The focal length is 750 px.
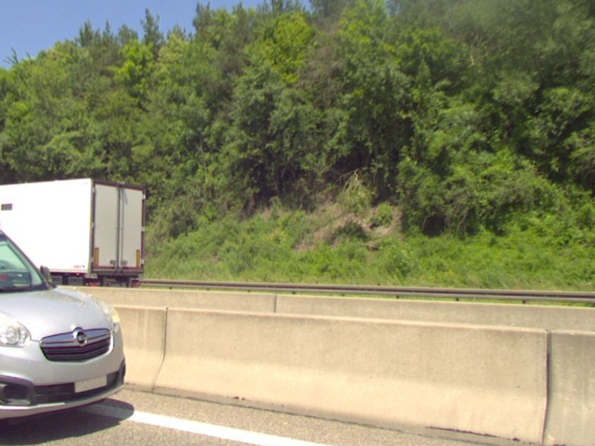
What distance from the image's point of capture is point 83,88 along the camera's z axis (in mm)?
53400

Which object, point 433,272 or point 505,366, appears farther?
point 433,272

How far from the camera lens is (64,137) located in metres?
46.5

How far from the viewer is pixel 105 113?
47.8m

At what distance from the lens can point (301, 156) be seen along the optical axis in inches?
1640

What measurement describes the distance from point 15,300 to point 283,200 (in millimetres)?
35661

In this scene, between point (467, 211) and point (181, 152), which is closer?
point (467, 211)

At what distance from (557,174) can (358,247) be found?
8559 millimetres

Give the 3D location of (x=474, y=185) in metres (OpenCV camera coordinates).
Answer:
(7.22, -1.54, 34.36)

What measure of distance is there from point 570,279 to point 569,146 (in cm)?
775

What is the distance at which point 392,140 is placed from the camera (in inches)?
1643

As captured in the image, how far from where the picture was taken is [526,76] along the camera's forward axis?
34.3 metres

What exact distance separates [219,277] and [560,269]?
1388 cm

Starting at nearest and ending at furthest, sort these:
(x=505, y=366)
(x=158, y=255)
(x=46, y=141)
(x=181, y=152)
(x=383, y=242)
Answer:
(x=505, y=366) → (x=158, y=255) → (x=383, y=242) → (x=181, y=152) → (x=46, y=141)

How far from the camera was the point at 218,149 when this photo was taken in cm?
4390

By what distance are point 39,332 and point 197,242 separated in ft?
113

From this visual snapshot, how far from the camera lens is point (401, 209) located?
37.2 meters

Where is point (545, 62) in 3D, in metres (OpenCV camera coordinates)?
(10.36, -6.76, 35.97)

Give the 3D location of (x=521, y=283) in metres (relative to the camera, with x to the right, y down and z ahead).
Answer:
(7.60, 2.08, 28.86)

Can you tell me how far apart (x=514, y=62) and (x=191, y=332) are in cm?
3190

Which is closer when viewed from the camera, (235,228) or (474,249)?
(474,249)

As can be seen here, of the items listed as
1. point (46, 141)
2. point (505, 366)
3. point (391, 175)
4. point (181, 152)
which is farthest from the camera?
point (46, 141)

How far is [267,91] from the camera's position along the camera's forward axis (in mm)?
40199
